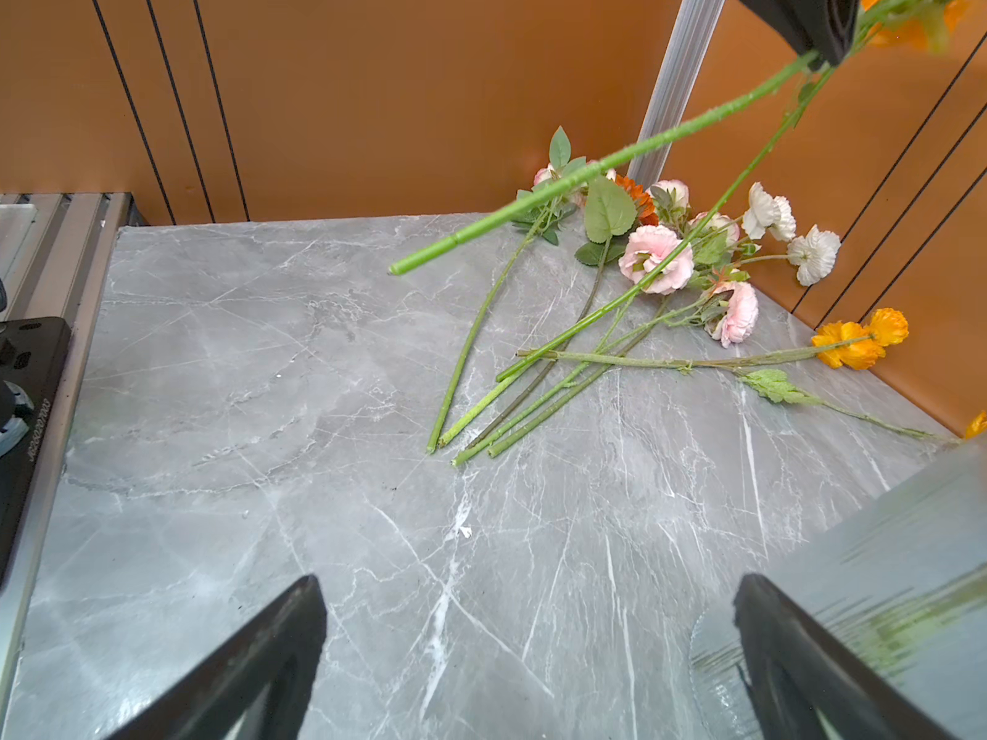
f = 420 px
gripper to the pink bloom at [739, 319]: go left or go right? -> right
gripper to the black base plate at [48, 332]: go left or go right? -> left
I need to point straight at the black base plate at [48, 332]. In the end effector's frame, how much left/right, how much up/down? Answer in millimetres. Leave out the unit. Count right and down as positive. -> -332, 29
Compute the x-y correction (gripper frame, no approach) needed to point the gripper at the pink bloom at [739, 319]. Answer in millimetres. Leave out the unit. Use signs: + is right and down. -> 229, 79
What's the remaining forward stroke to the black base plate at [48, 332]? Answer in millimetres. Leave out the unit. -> 207
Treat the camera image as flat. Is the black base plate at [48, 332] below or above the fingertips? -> above
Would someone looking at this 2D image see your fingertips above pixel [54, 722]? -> yes
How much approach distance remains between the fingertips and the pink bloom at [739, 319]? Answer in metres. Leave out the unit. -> 0.349
